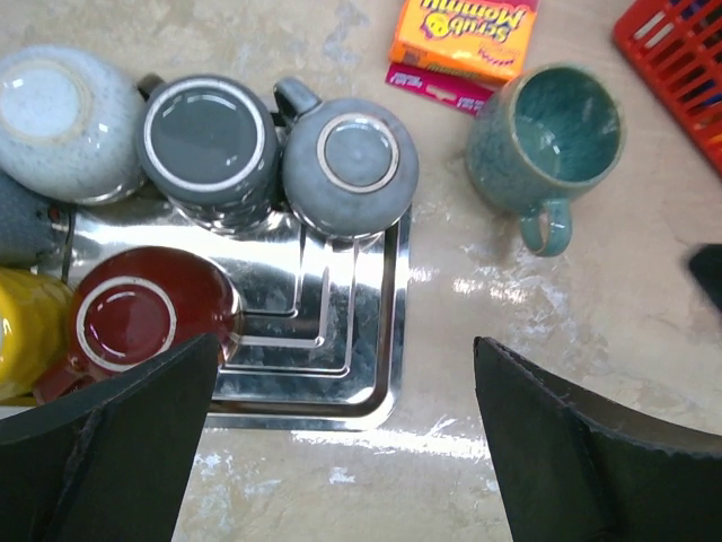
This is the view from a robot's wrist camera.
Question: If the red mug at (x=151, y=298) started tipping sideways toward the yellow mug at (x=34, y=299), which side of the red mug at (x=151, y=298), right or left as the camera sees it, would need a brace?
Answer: left

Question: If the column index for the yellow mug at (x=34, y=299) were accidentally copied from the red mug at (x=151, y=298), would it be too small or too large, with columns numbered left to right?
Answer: too large

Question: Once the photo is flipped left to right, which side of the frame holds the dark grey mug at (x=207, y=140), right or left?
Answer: right

